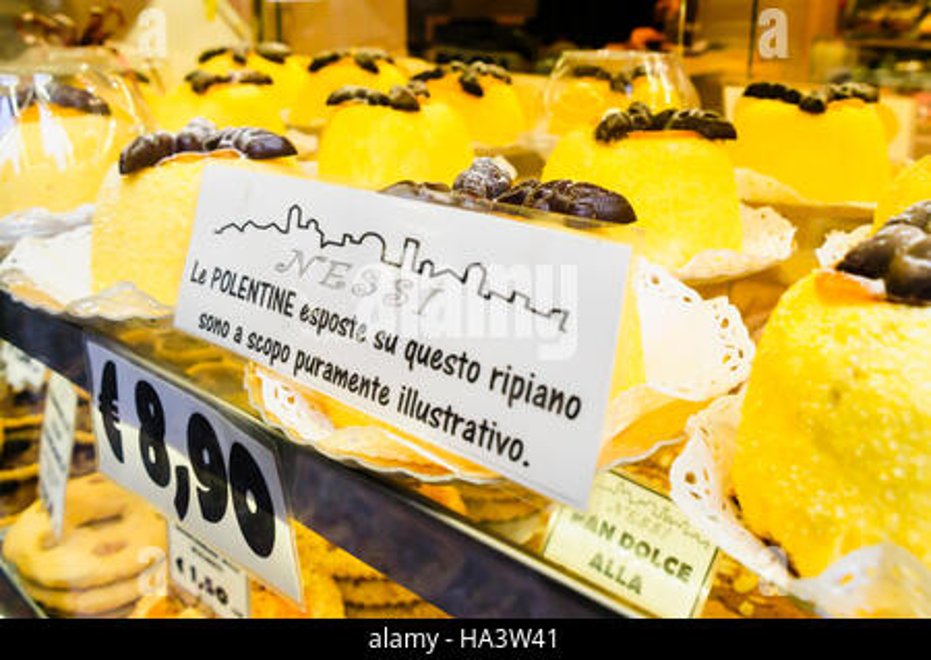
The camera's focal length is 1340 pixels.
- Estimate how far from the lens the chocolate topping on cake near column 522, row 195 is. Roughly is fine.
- The chocolate topping on cake near column 522, row 195 sits about 17 inches away.
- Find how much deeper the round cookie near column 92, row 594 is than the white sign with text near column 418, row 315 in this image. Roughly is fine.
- 9 inches farther.
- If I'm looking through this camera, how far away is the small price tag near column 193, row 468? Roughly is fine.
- Roughly 18 inches.
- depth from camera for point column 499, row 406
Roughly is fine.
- Looks like 14 inches.
